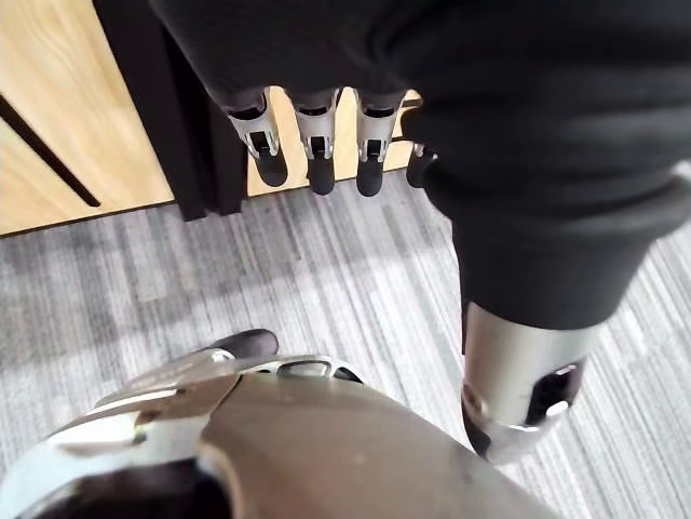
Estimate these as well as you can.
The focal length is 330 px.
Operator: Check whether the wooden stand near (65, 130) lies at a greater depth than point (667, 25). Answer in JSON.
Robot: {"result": true}
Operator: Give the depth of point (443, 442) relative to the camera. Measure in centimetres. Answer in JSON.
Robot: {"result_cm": 10.5}
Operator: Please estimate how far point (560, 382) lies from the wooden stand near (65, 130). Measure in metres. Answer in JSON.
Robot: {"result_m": 0.465}
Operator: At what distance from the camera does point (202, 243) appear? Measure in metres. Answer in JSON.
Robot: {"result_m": 0.610}
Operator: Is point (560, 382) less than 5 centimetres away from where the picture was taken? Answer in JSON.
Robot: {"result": false}
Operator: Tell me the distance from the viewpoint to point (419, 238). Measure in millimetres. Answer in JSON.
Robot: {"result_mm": 735}
